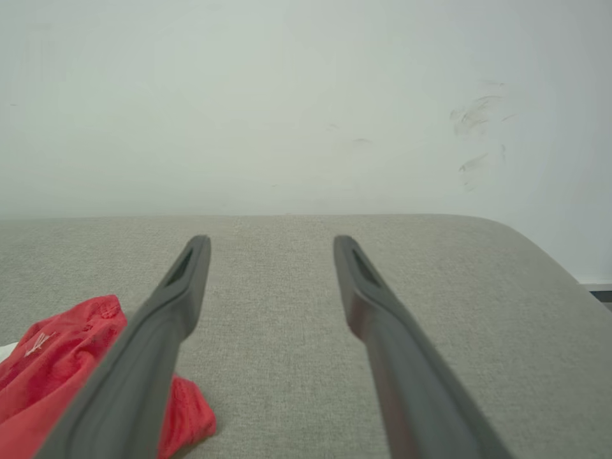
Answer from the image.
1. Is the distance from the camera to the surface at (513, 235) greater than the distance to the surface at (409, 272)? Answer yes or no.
yes
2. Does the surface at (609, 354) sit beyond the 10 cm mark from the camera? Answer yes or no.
yes
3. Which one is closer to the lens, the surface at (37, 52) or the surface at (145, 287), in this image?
surface at (145, 287)
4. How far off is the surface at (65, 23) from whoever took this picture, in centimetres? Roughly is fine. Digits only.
45
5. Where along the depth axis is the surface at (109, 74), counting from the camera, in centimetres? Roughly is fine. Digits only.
49
